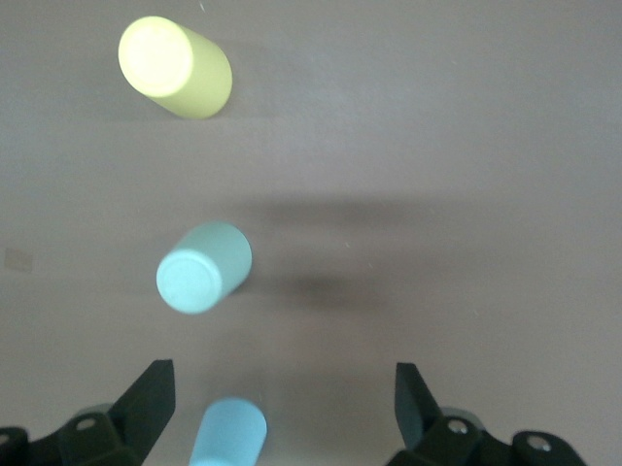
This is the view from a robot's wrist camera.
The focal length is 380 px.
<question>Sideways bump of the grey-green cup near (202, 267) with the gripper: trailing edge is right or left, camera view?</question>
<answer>Right</answer>
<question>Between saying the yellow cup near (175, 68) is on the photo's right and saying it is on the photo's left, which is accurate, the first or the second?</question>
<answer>The second</answer>
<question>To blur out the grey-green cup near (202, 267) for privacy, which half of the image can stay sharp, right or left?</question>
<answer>Right</answer>
